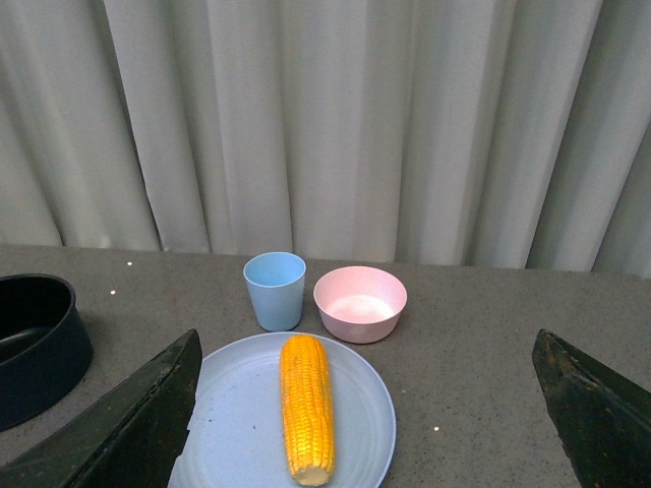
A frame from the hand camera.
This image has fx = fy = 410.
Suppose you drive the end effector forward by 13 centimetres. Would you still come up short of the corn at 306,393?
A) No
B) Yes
B
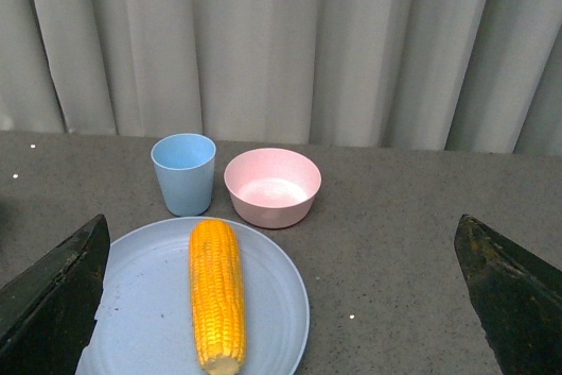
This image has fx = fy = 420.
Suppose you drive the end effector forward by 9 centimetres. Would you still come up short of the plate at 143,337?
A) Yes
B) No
A
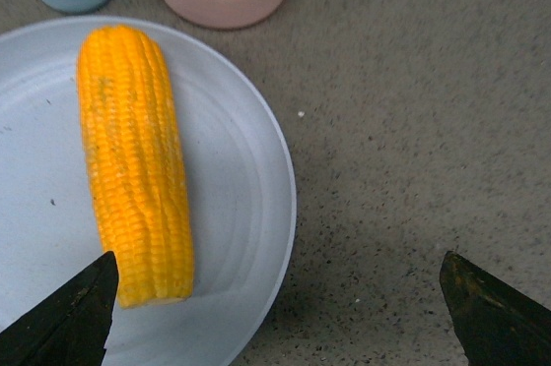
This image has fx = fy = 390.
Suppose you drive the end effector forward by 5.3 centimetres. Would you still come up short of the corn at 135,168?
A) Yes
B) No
A
